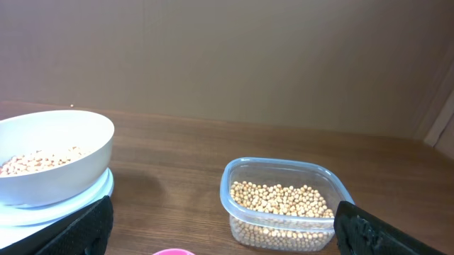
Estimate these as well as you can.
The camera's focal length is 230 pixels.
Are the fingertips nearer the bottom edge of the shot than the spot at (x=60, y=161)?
Yes.

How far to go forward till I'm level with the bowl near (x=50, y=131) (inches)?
About 9.7 in.

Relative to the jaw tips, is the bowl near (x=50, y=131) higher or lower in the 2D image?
Higher.

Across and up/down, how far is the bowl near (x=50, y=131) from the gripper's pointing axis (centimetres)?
Left: 27.3 cm; down: 8.2 cm.

